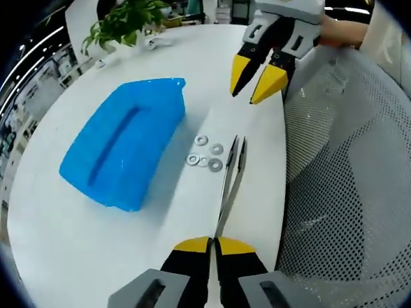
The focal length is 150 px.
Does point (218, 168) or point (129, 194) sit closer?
point (129, 194)

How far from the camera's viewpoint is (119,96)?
19.4 cm

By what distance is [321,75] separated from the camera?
6.48 inches

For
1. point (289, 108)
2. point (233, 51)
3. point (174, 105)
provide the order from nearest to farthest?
point (174, 105) < point (289, 108) < point (233, 51)

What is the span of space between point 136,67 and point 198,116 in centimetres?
37.5

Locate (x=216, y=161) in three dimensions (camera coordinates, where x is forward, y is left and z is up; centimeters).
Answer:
(16.0, -1.3, -0.8)

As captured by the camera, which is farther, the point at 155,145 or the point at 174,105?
the point at 174,105

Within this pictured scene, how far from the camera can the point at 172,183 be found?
0.150m

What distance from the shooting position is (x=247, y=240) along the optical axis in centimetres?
11.1

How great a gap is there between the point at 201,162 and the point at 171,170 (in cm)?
3.5

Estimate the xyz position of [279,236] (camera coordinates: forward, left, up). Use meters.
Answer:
(0.108, -0.068, -0.076)

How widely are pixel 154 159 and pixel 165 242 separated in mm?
86

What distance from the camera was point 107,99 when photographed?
0.574 ft

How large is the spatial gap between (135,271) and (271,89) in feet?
0.735

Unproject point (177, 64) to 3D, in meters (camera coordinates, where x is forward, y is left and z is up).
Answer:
(0.336, 0.076, 0.236)

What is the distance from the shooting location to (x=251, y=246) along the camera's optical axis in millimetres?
108

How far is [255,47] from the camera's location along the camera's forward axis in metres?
0.124

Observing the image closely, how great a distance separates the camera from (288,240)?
117 millimetres

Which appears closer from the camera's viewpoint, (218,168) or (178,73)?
(218,168)

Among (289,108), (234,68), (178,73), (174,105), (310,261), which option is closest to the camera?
(310,261)

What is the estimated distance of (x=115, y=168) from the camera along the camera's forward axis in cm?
16.5

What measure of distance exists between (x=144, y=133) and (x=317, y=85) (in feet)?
0.867

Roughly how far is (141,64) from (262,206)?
0.512 meters
